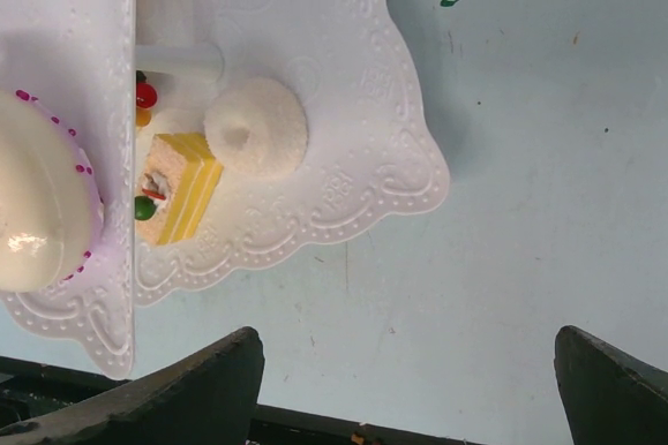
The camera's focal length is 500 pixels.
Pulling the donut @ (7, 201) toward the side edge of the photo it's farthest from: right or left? right
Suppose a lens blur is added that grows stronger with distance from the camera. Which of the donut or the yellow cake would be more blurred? the yellow cake
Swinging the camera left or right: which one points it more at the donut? left
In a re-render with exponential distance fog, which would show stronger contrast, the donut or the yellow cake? the donut
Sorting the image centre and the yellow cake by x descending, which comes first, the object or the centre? the centre
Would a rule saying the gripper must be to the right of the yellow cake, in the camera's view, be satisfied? yes
